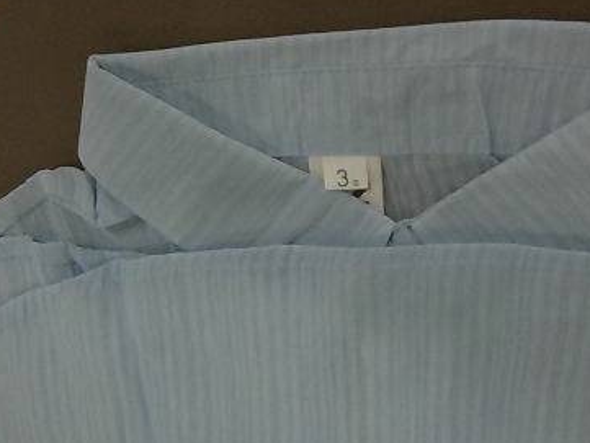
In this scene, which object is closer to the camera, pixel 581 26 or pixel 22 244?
pixel 581 26

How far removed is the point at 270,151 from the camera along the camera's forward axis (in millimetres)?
265

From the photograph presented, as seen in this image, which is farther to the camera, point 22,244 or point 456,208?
point 22,244

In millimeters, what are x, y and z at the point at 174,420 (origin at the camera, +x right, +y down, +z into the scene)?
(-48, 80, 303)

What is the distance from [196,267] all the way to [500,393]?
119mm

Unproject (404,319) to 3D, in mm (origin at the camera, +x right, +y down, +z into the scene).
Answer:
(39, 35, 269)

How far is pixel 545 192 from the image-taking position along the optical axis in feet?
0.81

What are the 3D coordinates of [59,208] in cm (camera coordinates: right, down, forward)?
(-9.1, -0.5, 29.2)

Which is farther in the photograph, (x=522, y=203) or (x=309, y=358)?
(x=309, y=358)

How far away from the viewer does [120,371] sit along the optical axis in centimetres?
30.5

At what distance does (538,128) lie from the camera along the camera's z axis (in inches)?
9.53

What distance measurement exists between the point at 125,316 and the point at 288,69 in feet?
0.38

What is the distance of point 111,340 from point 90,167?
7.0 centimetres

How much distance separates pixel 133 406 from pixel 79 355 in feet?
0.10

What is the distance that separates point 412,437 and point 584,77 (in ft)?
0.46

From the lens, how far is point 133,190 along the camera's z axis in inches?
11.05

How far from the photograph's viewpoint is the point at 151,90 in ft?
0.88

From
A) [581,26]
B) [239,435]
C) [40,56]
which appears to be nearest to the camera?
[581,26]

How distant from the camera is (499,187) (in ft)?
0.82

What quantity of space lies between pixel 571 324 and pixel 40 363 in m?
0.21

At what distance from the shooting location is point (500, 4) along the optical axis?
23.5 cm

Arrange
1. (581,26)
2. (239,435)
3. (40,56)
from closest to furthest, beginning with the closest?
1. (581,26)
2. (40,56)
3. (239,435)

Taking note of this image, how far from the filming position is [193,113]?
0.877 ft
